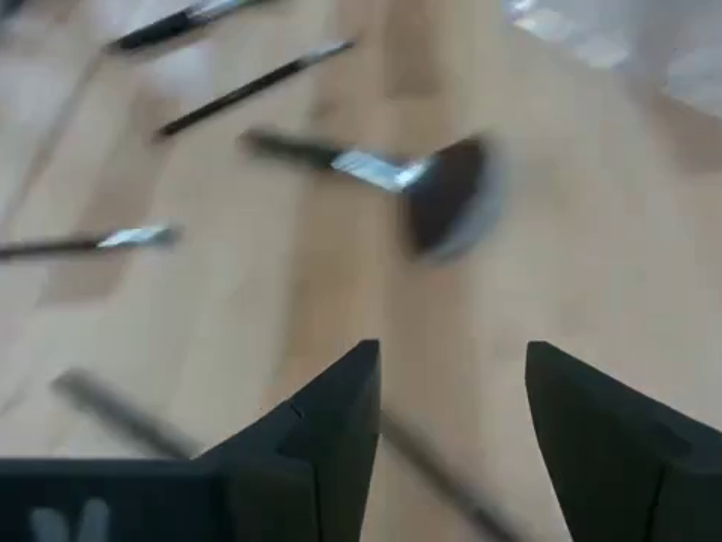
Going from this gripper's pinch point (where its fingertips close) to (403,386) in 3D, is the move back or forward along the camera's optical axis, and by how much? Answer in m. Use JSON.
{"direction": "forward", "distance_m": 0.077}

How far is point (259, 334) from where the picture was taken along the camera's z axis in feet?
0.707

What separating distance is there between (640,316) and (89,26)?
19.37 inches

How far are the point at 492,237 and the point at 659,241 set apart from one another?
2.67 inches

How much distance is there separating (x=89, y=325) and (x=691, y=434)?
254 mm

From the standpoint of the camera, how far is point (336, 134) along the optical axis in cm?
27.7

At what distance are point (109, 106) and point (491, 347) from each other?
0.321 metres

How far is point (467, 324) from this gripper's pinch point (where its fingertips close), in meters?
0.086

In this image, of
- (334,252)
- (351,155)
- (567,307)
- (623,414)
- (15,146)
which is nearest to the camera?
(623,414)

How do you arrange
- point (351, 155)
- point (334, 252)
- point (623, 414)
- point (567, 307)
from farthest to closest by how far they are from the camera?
point (351, 155), point (334, 252), point (567, 307), point (623, 414)

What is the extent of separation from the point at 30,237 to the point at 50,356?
0.092m

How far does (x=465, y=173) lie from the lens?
0.772ft

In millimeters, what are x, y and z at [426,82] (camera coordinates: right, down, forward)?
(39, -111, 284)

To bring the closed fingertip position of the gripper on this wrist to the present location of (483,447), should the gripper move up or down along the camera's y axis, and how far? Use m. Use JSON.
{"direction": "down", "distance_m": 0.042}

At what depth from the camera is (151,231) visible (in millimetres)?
273

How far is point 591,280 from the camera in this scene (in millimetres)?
187

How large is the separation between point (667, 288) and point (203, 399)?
0.189 metres

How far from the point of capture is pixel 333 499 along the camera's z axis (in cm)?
6.6

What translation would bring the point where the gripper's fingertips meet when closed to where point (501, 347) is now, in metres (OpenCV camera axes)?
(0.033, 0.010, 0.075)

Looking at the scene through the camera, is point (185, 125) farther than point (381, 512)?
Yes

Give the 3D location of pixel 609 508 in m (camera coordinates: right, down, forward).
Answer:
(0.036, 0.034, 0.067)

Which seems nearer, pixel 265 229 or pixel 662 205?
pixel 662 205

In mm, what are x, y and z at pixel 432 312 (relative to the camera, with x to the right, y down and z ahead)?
(30, 17, 199)

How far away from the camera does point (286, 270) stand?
232mm

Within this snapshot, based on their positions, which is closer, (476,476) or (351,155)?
(476,476)

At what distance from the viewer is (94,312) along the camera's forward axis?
0.819ft

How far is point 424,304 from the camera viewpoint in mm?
201
